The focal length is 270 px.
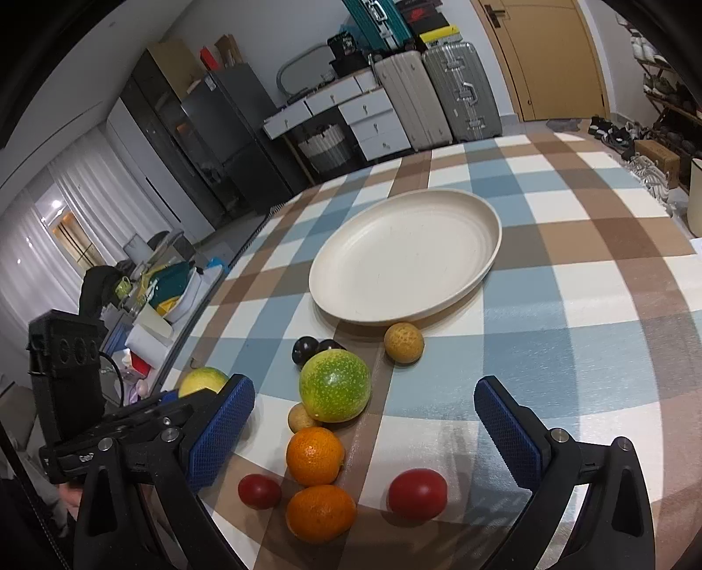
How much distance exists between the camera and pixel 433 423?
0.155 metres

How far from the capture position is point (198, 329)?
0.385 metres

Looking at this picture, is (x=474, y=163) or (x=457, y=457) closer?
(x=457, y=457)

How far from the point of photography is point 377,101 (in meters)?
1.377

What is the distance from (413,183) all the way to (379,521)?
42.8cm

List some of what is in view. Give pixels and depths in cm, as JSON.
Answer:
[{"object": "small tan fruit", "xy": [403, 342], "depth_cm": 17.8}]

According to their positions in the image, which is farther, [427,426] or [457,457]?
[427,426]

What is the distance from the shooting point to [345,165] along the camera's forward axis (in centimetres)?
184.2

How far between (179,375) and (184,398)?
0.800 feet

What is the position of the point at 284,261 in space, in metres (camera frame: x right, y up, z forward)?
(-0.122, 0.066, 0.397)

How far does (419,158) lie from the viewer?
0.459m

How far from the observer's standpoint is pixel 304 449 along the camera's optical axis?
0.138 m

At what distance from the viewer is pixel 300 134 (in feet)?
6.175

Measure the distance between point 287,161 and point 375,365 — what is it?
2.268 meters

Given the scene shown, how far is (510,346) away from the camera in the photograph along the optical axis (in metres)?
0.164

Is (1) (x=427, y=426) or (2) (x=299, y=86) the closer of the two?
(1) (x=427, y=426)

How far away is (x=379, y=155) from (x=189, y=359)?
1.832 meters

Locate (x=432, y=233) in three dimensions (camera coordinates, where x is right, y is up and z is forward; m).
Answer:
(0.073, 0.076, 0.275)
